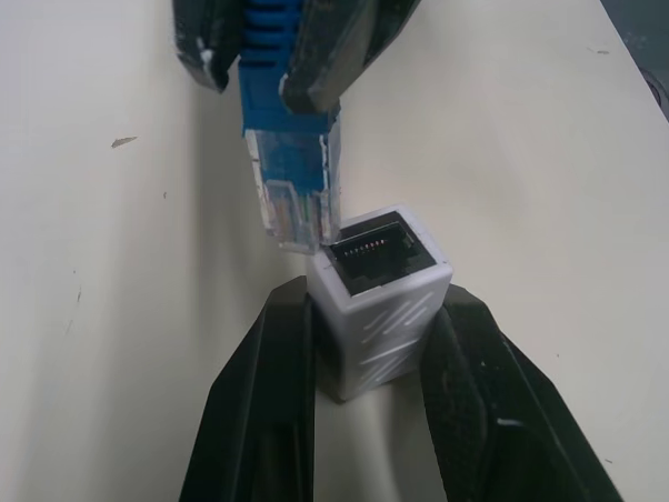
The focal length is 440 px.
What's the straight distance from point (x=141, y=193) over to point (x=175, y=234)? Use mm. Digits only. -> 16
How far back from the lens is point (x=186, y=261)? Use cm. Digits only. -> 10.6
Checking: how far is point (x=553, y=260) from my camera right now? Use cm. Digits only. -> 11.2
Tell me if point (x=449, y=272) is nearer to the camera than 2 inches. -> no
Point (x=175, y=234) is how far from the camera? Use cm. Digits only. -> 10.9
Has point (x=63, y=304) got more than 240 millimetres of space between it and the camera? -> no
